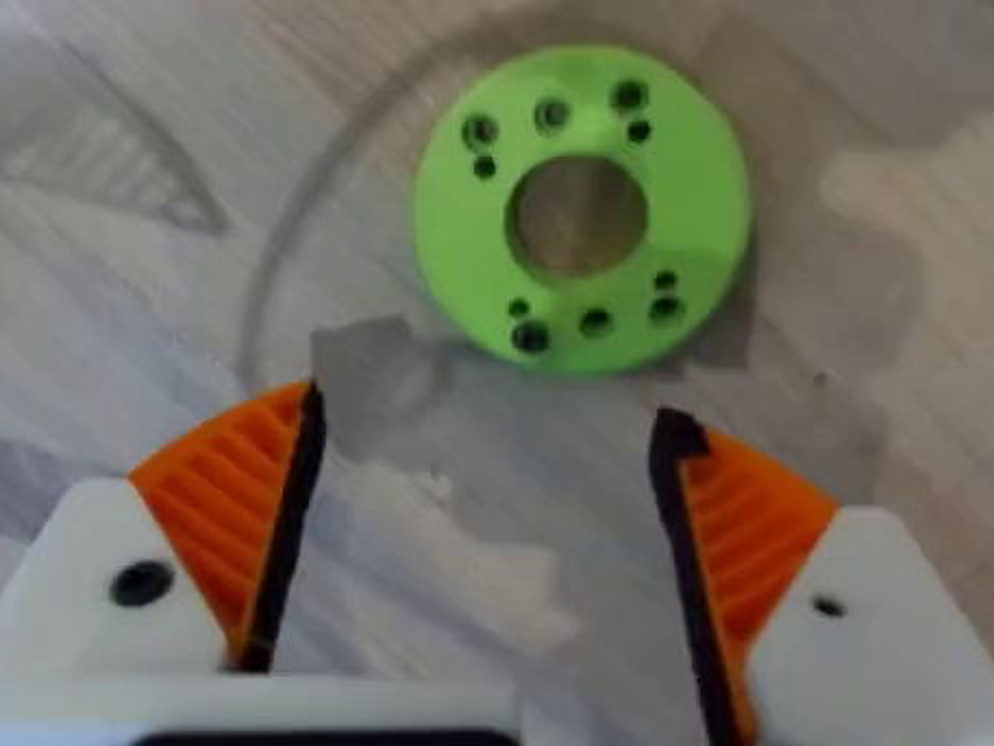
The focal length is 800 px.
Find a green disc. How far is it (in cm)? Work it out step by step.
Location: (603, 322)
Edge pixels: (416, 209), (749, 209)
Span in pixels = 749 − 416 = 333 px
Real span ≈ 8.6 cm
Distance from the camera = focal length × real span / span in pixels = 800 × 8.6 / 333 = 20.7 cm
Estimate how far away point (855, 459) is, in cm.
24.0
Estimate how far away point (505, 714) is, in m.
0.109
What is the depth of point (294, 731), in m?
0.109
